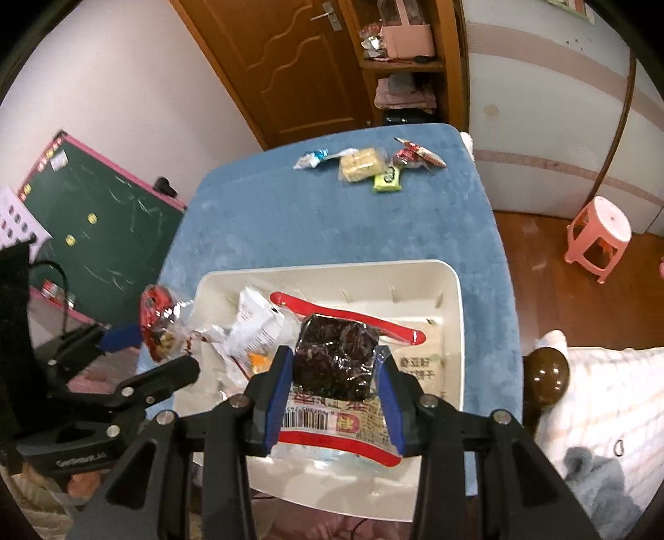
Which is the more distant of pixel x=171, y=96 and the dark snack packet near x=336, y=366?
pixel x=171, y=96
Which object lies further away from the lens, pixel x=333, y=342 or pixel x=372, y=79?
pixel x=372, y=79
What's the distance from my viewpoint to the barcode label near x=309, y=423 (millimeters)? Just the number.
122
